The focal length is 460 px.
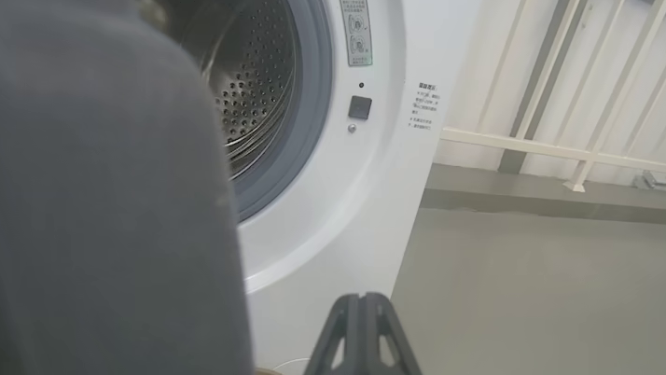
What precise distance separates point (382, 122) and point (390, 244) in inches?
5.79

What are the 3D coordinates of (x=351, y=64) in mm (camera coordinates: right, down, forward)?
(17, -114, 447)

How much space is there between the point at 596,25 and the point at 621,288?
0.81 m

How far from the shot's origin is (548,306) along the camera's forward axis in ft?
3.45

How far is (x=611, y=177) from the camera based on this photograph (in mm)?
1769

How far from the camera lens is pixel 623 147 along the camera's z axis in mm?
1651

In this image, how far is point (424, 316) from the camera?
93.8cm

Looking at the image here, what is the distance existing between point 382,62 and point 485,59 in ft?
3.71

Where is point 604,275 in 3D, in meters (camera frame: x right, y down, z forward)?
(0.762, 0.246, 1.237)

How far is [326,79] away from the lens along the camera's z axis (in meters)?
0.45

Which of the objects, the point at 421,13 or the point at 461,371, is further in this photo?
the point at 461,371

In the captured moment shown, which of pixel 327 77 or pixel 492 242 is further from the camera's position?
pixel 492 242

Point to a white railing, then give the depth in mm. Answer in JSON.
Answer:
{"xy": [617, 66], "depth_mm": 1494}

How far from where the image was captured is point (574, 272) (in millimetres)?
1227

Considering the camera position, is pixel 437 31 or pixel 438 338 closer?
pixel 437 31

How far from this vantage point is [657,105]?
1574 millimetres

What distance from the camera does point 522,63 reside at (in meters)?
1.51

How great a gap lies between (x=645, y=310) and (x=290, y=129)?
1121 millimetres
